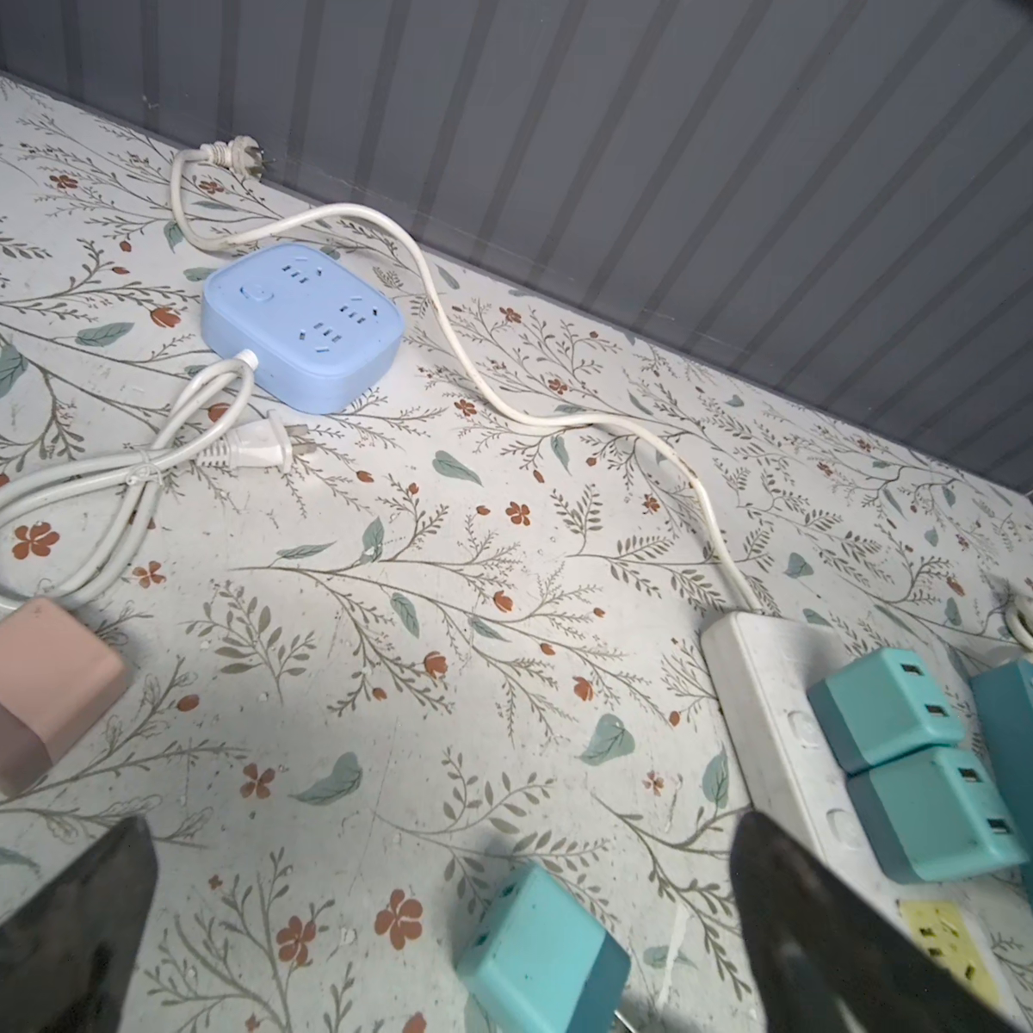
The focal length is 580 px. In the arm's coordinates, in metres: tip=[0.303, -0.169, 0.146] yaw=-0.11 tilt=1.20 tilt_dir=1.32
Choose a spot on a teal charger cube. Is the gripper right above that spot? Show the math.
Teal charger cube: at (880, 704)
Going straight down, the gripper lands at: (296, 953)
Gap right in the image ≈ 0.234 m
Gap up in the image ≈ 0.085 m
Image right, in the arm's axes = (cos(yaw), sin(yaw)) = (cos(-0.11), sin(-0.11)) = (0.994, -0.110)
Image up, in the arm's axes = (-sin(yaw), cos(yaw)) = (0.110, 0.994)
Move = gap right · image right + gap up · image up = 0.234 · (0.994, -0.110) + 0.085 · (0.110, 0.994) = (0.242, 0.059) m
Goal = tip + move = (0.303, -0.169) + (0.242, 0.059) = (0.545, -0.110) m
Length of the move = √(0.242² + 0.059²) = 0.249 m
Lined up (within 0.02 m)? 0.249 ≥ 0.02, so no
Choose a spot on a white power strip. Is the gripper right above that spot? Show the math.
White power strip: at (770, 658)
Going straight down, the gripper lands at: (296, 953)
Gap right in the image ≈ 0.221 m
Gap up in the image ≈ 0.121 m
Image right, in the arm's axes = (cos(yaw), sin(yaw)) = (cos(-0.11), sin(-0.11)) = (0.994, -0.110)
Image up, in the arm's axes = (-sin(yaw), cos(yaw)) = (0.110, 0.994)
Move = gap right · image right + gap up · image up = 0.221 · (0.994, -0.110) + 0.121 · (0.110, 0.994) = (0.233, 0.096) m
Goal = tip + move = (0.303, -0.169) + (0.233, 0.096) = (0.536, -0.073) m
Length of the move = √(0.233² + 0.096²) = 0.252 m
Lined up (within 0.02 m)? 0.252 ≥ 0.02, so no
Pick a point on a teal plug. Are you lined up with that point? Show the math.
Teal plug: at (931, 808)
Going straight down, the gripper lands at: (296, 953)
Gap right in the image ≈ 0.237 m
Gap up in the image ≈ 0.045 m
Image right, in the arm's axes = (cos(yaw), sin(yaw)) = (cos(-0.11), sin(-0.11)) = (0.994, -0.110)
Image up, in the arm's axes = (-sin(yaw), cos(yaw)) = (0.110, 0.994)
Move = gap right · image right + gap up · image up = 0.237 · (0.994, -0.110) + 0.045 · (0.110, 0.994) = (0.241, 0.019) m
Goal = tip + move = (0.303, -0.169) + (0.241, 0.019) = (0.544, -0.150) m
Length of the move = √(0.241² + 0.019²) = 0.242 m
Lined up (within 0.02 m)? 0.242 ≥ 0.02, so no
